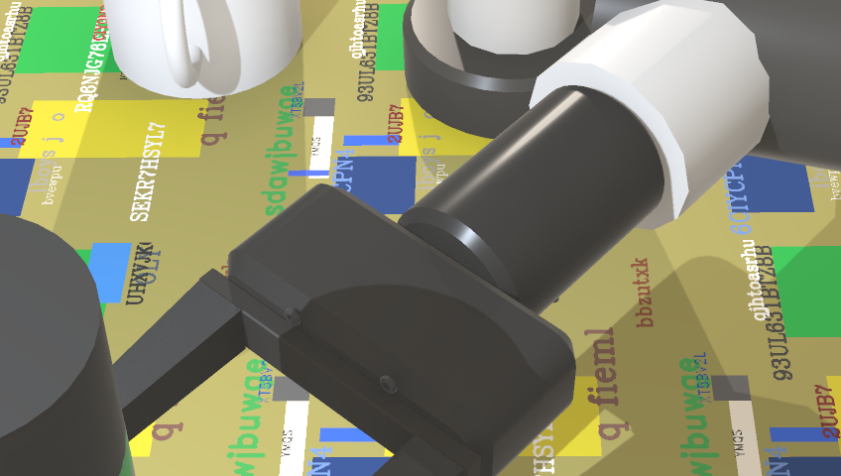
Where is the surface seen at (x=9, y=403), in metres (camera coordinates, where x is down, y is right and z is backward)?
(0.030, -0.074, -0.325)

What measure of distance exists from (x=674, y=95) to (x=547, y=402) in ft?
0.34

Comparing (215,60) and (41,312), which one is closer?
(41,312)

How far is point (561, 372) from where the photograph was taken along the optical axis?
0.46 m

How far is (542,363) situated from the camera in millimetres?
461

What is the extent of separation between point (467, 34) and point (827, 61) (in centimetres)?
28.7

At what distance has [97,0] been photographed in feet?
2.91

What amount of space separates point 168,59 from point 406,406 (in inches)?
13.73

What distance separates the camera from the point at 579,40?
79.6 centimetres

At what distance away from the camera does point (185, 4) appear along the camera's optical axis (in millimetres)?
792

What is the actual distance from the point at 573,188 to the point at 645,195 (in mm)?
28

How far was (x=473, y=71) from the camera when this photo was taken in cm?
78.3

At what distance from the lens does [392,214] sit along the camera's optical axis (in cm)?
77.0

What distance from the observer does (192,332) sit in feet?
1.56

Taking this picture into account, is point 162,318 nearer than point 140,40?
Yes

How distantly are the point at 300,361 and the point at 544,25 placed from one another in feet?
1.13

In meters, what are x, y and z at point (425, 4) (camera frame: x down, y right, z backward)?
(-0.106, 0.002, -0.818)

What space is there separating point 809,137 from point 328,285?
162mm

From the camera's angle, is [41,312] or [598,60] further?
[598,60]

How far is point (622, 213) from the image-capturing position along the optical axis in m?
0.51

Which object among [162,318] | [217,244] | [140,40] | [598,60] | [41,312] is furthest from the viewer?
[140,40]

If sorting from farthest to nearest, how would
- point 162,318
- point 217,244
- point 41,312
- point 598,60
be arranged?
point 217,244
point 598,60
point 162,318
point 41,312

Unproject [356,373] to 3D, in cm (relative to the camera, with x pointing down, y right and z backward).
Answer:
(3.5, -1.7, -46.6)
